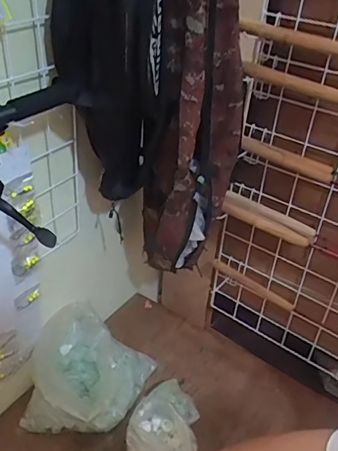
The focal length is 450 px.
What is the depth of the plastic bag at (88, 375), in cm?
79.2
